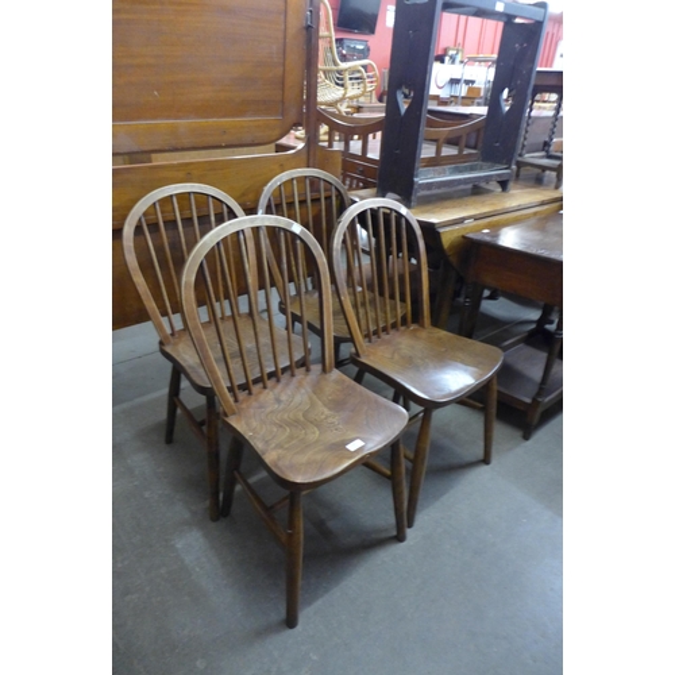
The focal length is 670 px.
At what distance from the camera does the wooden table near x=533, y=281 appear in cm? Leave out the unit.
204
Which object has the greater depth, the chair hoop back near x=170, y=243 or the chair back rest near x=253, y=304?
chair hoop back
What depth would a depth sensor at the camera report for the wooden chair near x=294, y=397 in cm? Leave out the unit.
167
How far does the chair back rest near x=253, y=304 sit from the chair hoop back near x=170, y=243 in cm? Leave out the unit.
50
Could you check if point x=447, y=416 is closer to the camera than 350 centimeters? Return a boolean.
True
how far away is the wooden chair near x=294, y=397 from the wooden table near x=533, y=281
I need it in cm. Leave out the unit.
85
Please give distance of point x=365, y=492 from point x=384, y=569. I need it in cm. Leave out the unit.
28
How far does the camera sit from point x=348, y=548 in cm? Leave out the unit.
178
